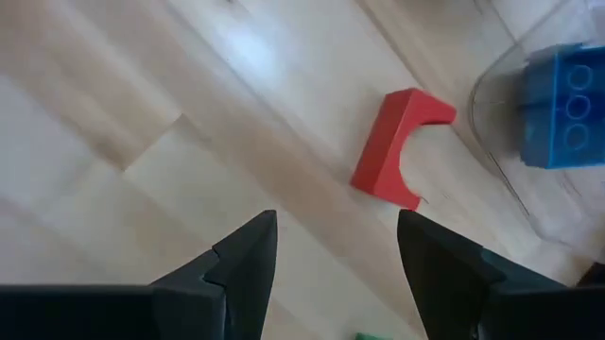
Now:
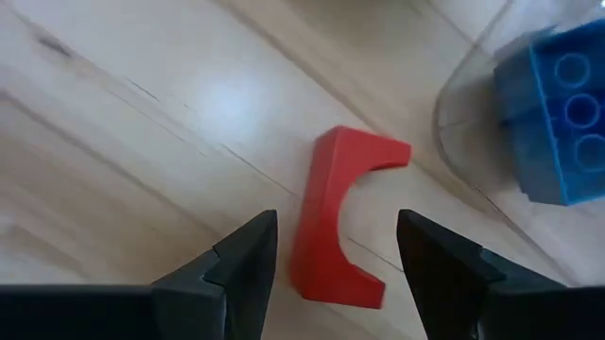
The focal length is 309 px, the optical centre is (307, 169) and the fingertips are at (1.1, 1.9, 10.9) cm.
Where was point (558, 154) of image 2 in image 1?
[553, 134]
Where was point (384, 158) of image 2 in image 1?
[437, 116]
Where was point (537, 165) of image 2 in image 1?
[536, 142]
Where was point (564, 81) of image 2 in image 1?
[572, 84]
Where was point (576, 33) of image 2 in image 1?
[592, 52]
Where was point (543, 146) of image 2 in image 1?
[544, 128]
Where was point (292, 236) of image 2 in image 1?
[357, 160]
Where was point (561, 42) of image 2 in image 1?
[578, 57]
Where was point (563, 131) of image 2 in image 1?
[561, 119]
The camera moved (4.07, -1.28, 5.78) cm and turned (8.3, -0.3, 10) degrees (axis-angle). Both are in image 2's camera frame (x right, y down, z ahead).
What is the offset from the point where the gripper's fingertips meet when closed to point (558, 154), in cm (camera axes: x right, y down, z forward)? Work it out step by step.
Same point in image 1: (553, 134)
Lens distortion: small, but the shift is too small to rely on once the turn is undone
Depth: about 13.2 cm
Right of the camera = (x - centre x) * depth / focal length = (558 - 307) * 13.2 / 309 = 10.7 cm
Down from the camera = (y - centre y) * depth / focal length = (154 - 169) * 13.2 / 309 = -0.6 cm
From the fingertips = (right, down, depth) - fingertips = (10.7, -0.6, 13.2) - (1.1, 1.9, 10.9) = (9.6, -2.5, 2.3) cm
Is that point where the fingertips would close? no
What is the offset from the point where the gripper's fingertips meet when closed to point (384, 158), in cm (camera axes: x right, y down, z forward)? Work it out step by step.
Same point in image 1: (437, 116)
Lens distortion: small
Without the rotation = (437, 116) rotated by (-8.3, 0.3, -10) degrees = (429, 140)
Parallax in x = 429 - 384 = 45 px
Pixels from centre = 429 - 307 = 122 px
Depth = (focal length * move right - pixels from centre * move ahead) / parallax = (309 * 4.07 - 122 * 5.78) / 45 = (1257.63 - 705.16) / 45 = 552.47 / 45 = 12.3 cm
Right of the camera = (x - centre x) * depth / focal length = (384 - 307) * 12.3 / 309 = 3.1 cm
Down from the camera = (y - centre y) * depth / focal length = (158 - 169) * 12.3 / 309 = -0.4 cm
From the fingertips = (right, down, depth) - fingertips = (3.1, -0.4, 12.3) - (1.1, 1.9, 10.9) = (2.0, -2.3, 1.4) cm
Is that point where the fingertips would close? no
